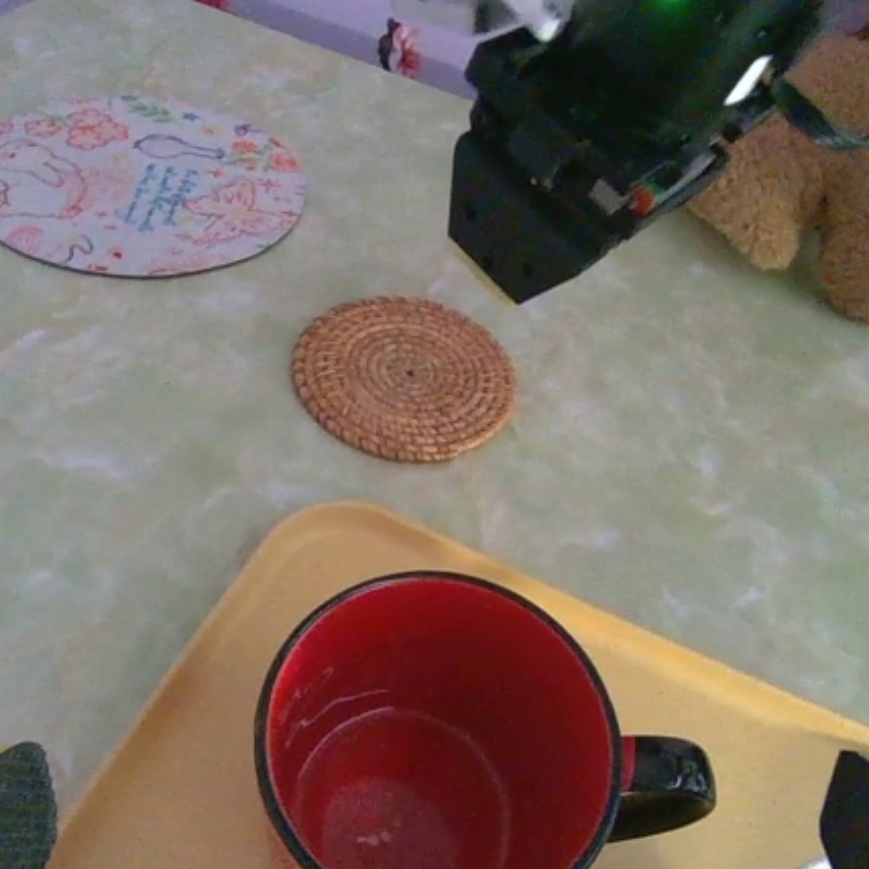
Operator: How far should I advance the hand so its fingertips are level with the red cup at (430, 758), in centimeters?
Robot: 12.0 centimeters.
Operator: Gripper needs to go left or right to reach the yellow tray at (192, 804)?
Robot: Left.
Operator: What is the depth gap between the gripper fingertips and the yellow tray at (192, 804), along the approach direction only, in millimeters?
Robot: 100 millimeters.
